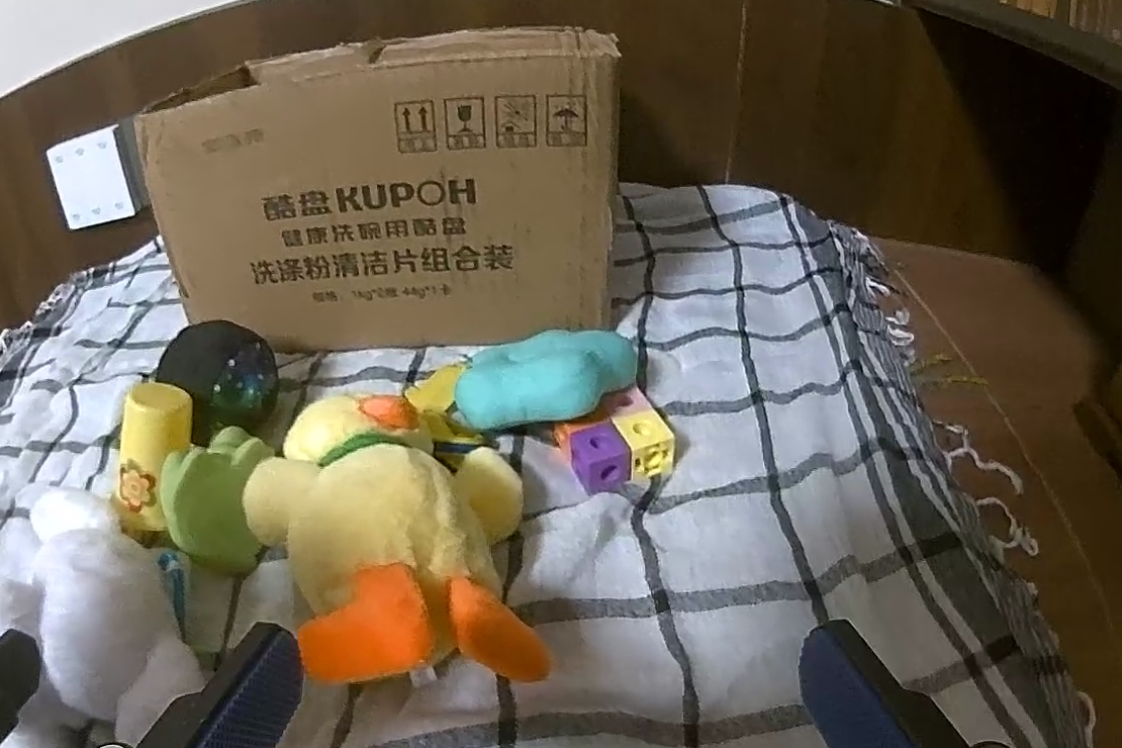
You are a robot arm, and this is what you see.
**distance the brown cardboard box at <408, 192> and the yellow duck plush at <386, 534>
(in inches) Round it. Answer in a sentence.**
I'd say 6 inches.

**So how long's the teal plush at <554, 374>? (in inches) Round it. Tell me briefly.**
Roughly 3 inches at its longest.

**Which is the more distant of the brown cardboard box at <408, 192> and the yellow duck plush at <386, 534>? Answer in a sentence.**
The brown cardboard box is farther.

